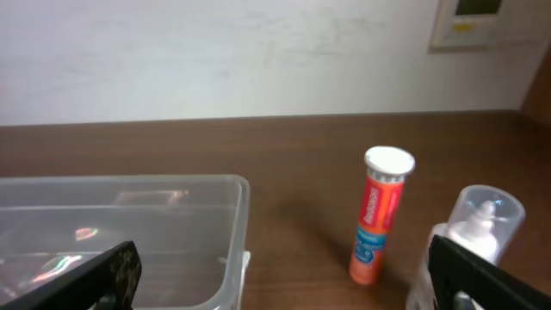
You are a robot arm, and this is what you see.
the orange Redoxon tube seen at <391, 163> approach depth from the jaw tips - 4.3 inches
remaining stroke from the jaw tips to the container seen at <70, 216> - 5.9 inches
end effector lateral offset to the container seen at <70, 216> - 7.9 inches left
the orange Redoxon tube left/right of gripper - right
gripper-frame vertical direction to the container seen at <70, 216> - down
